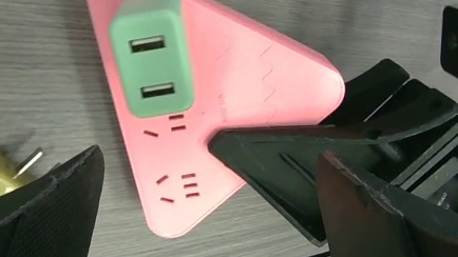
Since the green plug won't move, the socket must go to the left in the image to meet it.
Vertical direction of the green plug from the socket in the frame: up
